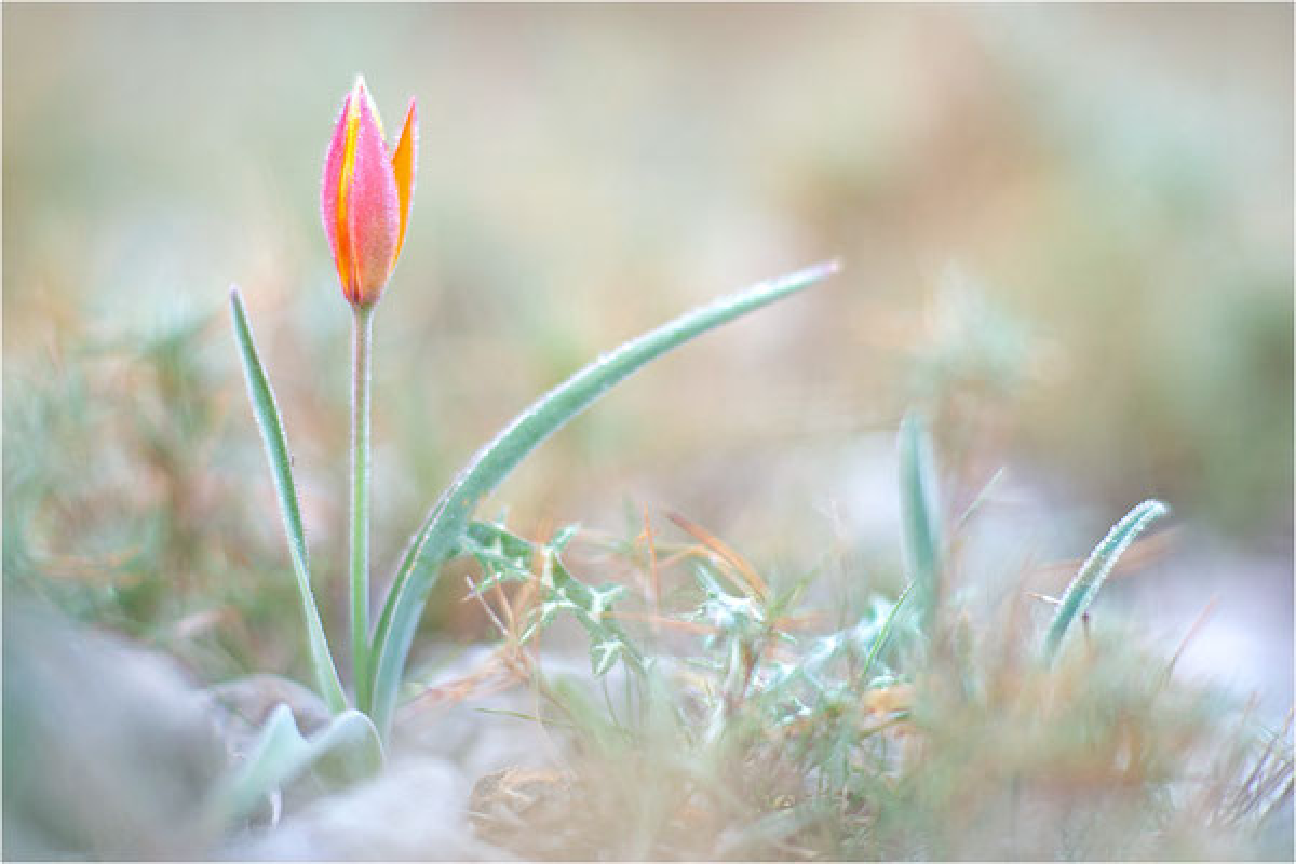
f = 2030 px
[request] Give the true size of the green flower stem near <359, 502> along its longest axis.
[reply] Approximately 6.1 centimeters
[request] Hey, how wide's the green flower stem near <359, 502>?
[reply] Approximately 0.3 centimeters
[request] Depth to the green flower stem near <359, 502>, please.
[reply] Approximately 30.8 centimeters
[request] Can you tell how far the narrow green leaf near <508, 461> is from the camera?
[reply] Approximately 31.0 centimeters
